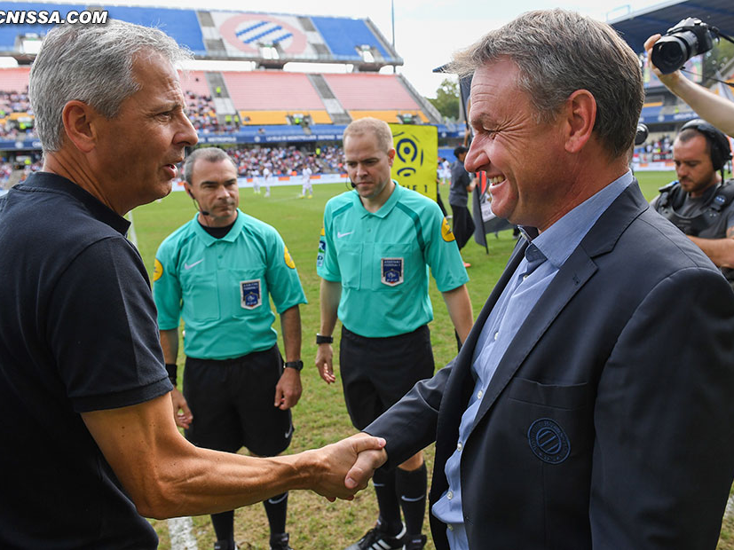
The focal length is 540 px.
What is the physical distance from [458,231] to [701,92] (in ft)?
27.3

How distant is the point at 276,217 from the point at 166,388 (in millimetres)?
18538

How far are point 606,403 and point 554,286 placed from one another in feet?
1.07

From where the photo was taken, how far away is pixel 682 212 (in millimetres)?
4088

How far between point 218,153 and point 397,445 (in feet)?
8.19

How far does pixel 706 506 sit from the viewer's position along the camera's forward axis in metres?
1.16

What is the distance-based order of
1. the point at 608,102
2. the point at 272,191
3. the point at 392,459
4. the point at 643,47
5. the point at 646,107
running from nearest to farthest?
the point at 608,102
the point at 392,459
the point at 643,47
the point at 272,191
the point at 646,107

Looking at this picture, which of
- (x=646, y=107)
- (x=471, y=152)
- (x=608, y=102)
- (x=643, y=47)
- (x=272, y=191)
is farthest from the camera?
(x=646, y=107)

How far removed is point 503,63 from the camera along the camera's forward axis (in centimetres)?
148

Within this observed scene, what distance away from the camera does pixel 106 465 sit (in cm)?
165

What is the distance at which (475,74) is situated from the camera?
1584 millimetres

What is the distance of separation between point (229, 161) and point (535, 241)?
2734 mm

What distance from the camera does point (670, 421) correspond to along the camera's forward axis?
1.11m

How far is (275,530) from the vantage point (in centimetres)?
351

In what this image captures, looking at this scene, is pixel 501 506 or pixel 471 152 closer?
pixel 501 506

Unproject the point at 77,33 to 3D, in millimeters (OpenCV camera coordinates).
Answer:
(-881, -737, 1639)

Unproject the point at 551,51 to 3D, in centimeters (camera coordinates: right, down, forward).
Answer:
(48, -58, 139)

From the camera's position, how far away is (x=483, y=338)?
1800 millimetres

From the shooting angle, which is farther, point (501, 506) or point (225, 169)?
point (225, 169)

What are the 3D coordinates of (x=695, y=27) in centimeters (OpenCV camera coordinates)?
(178, -134, 291)

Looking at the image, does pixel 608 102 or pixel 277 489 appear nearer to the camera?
pixel 608 102

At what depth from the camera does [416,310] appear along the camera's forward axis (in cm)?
372

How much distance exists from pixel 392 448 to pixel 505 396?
89 cm
